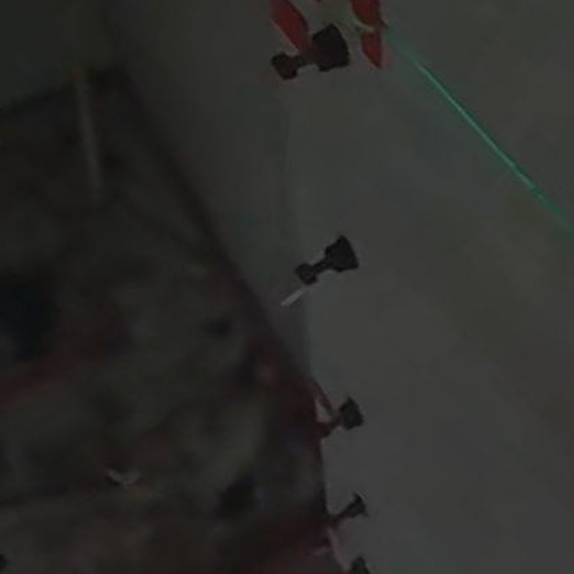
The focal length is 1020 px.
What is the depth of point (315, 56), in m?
0.69
